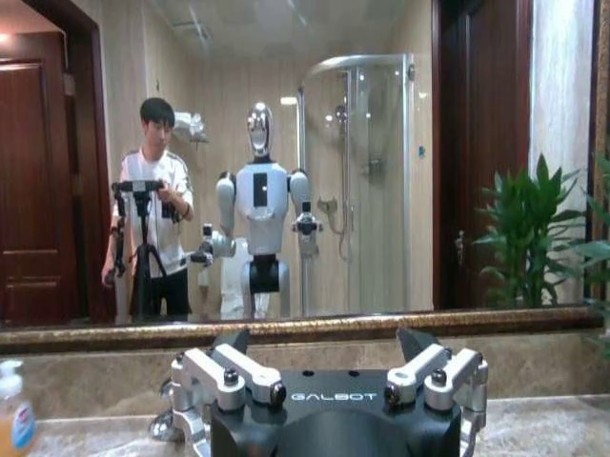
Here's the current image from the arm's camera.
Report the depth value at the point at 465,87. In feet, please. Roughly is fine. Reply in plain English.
Estimated at 5 feet.
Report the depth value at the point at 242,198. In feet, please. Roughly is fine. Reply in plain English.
Estimated at 5 feet.
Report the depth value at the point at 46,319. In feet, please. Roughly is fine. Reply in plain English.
Estimated at 6 feet.
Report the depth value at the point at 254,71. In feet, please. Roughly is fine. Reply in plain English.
Estimated at 10 feet.
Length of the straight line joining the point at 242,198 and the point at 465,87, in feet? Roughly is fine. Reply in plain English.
Estimated: 4 feet.
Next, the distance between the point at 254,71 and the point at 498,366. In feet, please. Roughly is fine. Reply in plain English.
roughly 10 feet
